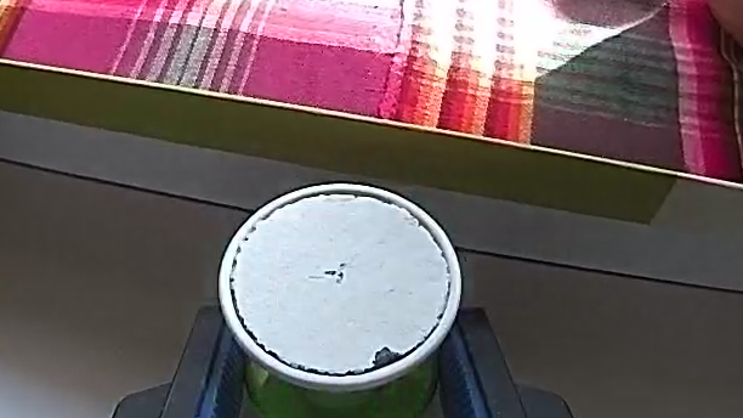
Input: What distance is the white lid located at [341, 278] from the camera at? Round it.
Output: 0.10 metres.
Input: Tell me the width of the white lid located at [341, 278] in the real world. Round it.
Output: 0.03 metres.
